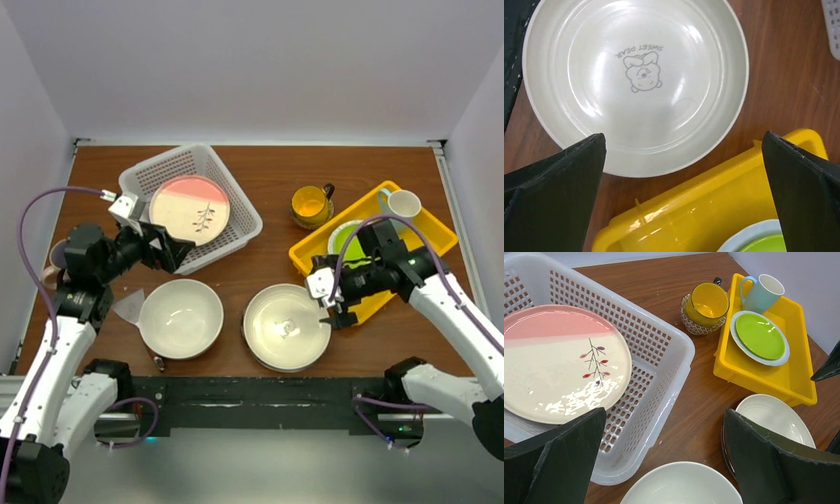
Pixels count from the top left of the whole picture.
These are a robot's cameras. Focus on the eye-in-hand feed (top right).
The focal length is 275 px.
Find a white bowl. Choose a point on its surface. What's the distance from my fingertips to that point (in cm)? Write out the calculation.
Where the fingertips would meet: at (682, 139), depth ≈ 14.9 cm
White bowl: at (635, 60), depth ≈ 26.1 cm
Forward = object depth - fingertip depth = 26.1 - 14.9 = 11.2 cm
Right of the fingertips ≈ -4.7 cm
Down from the fingertips ≈ -6.1 cm
Straight-line distance = √(forward² + right² + down²) = √(11.2² + (-4.7)² + (-6.1)²) = 13.6 cm
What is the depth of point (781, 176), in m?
0.119
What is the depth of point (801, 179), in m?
0.099
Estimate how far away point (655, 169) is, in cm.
25.1
